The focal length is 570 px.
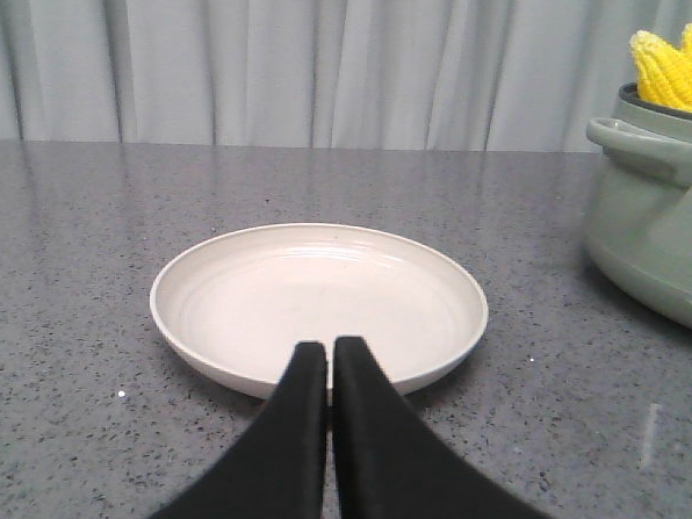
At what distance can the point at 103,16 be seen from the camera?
68.6 cm

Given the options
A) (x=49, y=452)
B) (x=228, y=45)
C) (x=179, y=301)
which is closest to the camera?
(x=49, y=452)

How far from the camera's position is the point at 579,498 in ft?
0.84

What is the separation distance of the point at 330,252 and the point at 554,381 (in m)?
0.18

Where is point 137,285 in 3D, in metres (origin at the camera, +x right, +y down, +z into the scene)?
(-0.145, 0.018, 0.400)

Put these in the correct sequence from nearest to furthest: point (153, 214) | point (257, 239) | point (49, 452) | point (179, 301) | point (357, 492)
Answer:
point (357, 492) < point (49, 452) < point (179, 301) < point (257, 239) < point (153, 214)

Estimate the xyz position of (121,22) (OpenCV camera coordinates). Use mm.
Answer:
(-279, -295, 699)

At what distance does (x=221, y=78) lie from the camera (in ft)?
2.44

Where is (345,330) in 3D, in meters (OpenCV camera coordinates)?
(0.000, 0.043, 0.350)

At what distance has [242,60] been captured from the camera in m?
0.73

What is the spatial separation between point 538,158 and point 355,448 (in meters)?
0.76

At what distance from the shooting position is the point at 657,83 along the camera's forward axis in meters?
0.38

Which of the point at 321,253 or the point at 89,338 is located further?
the point at 321,253

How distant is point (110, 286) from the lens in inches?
15.67

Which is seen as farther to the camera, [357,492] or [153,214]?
[153,214]

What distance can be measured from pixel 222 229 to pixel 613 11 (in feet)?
1.98

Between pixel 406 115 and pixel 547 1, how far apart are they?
0.725 feet

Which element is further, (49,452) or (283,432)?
(49,452)

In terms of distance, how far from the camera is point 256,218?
529mm

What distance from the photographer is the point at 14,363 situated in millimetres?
314

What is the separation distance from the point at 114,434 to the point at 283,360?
0.09 m

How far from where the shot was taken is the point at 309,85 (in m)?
0.75

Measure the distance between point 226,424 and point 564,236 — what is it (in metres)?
0.36
